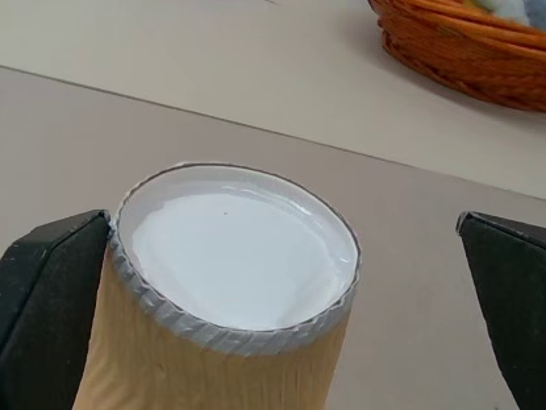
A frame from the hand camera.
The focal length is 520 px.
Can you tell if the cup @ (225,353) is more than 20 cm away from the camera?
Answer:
no
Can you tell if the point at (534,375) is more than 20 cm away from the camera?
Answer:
no
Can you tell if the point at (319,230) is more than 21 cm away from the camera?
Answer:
no
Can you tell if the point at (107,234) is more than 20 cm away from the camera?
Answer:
no
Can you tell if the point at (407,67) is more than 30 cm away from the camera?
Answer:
yes
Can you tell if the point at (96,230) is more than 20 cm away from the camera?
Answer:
no
